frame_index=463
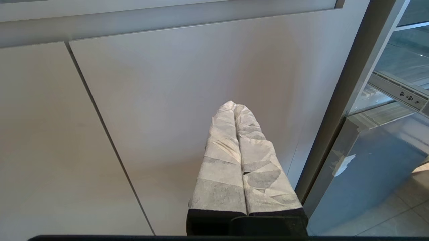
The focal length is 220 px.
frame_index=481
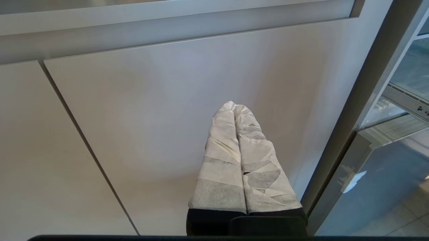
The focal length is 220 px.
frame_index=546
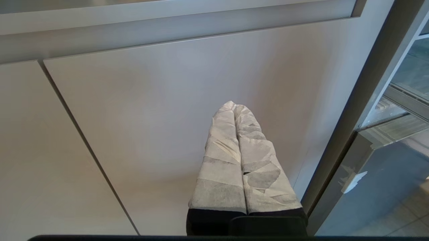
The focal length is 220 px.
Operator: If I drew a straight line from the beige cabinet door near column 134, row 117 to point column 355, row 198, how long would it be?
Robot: 73.7 cm
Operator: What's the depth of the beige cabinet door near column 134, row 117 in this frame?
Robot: 31.3 cm
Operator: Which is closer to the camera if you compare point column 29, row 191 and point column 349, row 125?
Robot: point column 29, row 191
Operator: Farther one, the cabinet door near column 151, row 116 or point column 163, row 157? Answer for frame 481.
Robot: point column 163, row 157
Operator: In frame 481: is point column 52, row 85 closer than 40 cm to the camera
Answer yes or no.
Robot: yes
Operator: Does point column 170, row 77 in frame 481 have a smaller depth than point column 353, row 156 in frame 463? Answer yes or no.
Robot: yes
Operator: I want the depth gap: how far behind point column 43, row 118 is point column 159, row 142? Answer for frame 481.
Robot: 9.3 cm
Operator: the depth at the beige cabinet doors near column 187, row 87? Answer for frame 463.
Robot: 37.2 cm
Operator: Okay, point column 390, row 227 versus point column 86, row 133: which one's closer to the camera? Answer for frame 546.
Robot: point column 86, row 133
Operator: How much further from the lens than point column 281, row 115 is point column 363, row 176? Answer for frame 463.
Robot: 25.5 cm
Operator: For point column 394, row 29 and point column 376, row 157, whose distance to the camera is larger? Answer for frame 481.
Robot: point column 376, row 157
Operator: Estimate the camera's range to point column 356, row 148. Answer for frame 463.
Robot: 59.0 cm
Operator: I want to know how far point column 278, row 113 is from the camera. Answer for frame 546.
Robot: 41.7 cm
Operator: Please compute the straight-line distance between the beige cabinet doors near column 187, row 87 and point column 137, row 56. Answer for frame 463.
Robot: 9.6 cm
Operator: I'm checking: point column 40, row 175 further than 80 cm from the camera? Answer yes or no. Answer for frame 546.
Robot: no
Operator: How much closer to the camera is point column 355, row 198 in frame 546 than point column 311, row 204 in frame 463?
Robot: 12.1 cm
